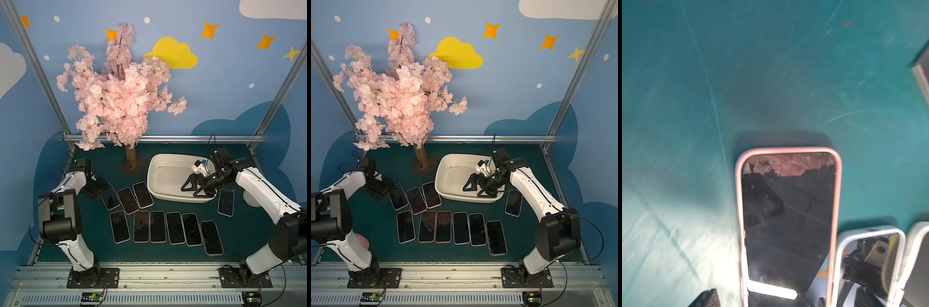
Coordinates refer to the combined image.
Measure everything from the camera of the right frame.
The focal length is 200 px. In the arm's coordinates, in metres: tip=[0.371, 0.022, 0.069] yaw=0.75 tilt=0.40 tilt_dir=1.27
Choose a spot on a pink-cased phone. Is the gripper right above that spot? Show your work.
Pink-cased phone: pixel (787, 234)
Spot straight below the gripper: (762, 234)
Offset right in the picture ≈ 0.019 m
Offset up in the picture ≈ -0.004 m
Picture right, in the arm's axes = (cos(yaw), sin(yaw)) = (cos(0.75), sin(0.75)) = (0.732, 0.682)
Picture up, in the arm's axes = (-sin(yaw), cos(yaw)) = (-0.682, 0.732)
Move = offset right × picture right + offset up × picture up = 0.019 × (0.732, 0.682) + (-0.004) × (-0.682, 0.732) = (0.017, 0.010) m
Goal = tip + move = (0.371, 0.022) + (0.017, 0.010) = (0.388, 0.032) m
Distance to move = √(0.017² + 0.010²) = 0.01972 m
Lined up (within 0.02 m)? 0.01972 < 0.02, so yes
